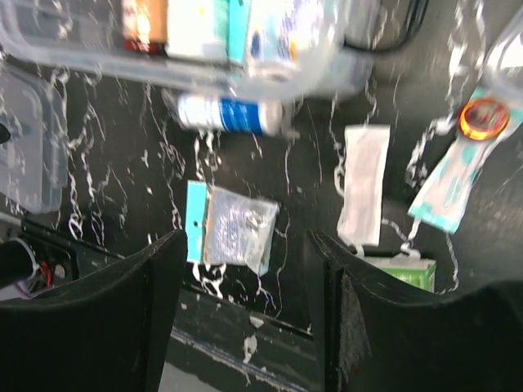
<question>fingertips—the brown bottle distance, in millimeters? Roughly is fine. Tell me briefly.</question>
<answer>Measured at the fingertips, my distance to the brown bottle is 193 millimeters.</answer>
